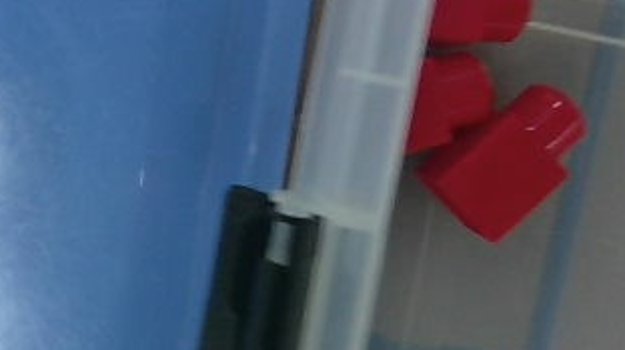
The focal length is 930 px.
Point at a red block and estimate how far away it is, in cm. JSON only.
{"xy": [491, 177], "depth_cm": 32.3}
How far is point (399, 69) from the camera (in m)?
0.183
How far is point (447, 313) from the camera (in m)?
0.366
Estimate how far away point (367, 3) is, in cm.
18.5
